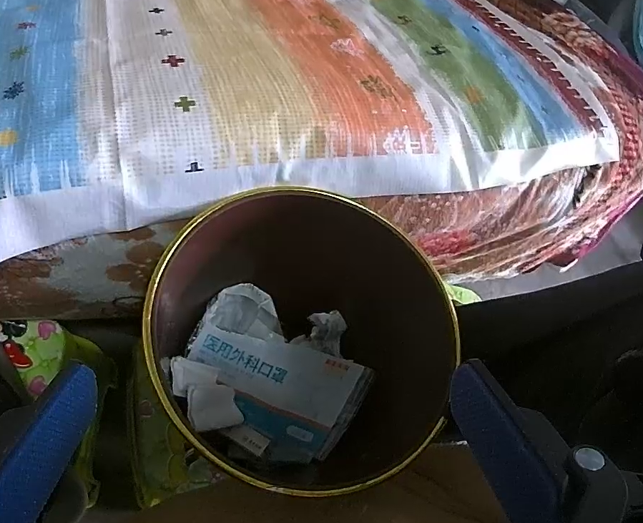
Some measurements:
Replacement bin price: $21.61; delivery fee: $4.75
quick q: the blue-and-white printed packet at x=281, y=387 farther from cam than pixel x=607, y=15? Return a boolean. false
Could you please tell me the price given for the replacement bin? $21.61
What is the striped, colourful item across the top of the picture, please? A patterned cloth or cover
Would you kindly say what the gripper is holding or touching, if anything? The gripper doesn't appear to be holding anything, though the bin sits between its two blue-padded fingers.
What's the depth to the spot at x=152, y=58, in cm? 33.2
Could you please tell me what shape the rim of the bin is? The rim of the bin is round.
